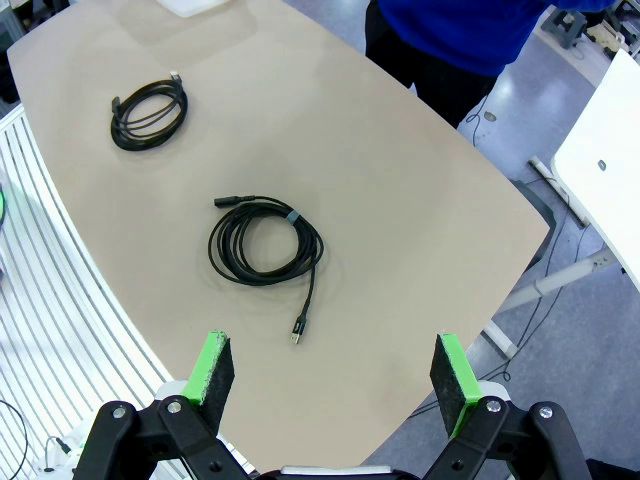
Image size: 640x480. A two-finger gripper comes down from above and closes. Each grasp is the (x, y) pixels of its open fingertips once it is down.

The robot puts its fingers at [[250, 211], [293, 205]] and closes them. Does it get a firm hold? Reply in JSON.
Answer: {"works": false, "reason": "finger_hits_object"}

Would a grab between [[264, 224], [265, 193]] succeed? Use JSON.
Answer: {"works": true}

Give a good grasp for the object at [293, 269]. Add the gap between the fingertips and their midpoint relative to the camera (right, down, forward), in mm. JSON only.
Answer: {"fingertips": [[200, 245], [252, 242]], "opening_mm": 70, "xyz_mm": [-125, -4, 472]}

